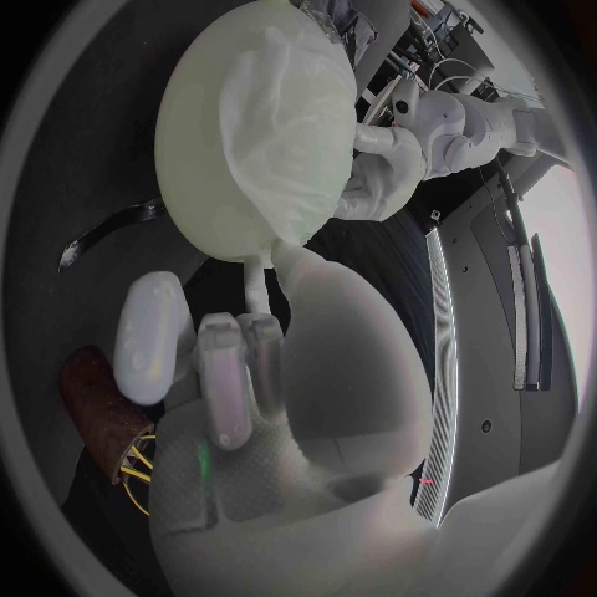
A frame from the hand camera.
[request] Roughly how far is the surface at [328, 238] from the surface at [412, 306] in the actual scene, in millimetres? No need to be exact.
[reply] 907 mm
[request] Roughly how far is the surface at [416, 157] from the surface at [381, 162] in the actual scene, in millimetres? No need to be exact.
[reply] 53 mm
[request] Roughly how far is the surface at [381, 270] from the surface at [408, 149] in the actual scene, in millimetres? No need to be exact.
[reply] 1157 mm
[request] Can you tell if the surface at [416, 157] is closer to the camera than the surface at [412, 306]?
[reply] Yes
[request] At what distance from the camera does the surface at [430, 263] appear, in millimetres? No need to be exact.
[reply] 1810 mm
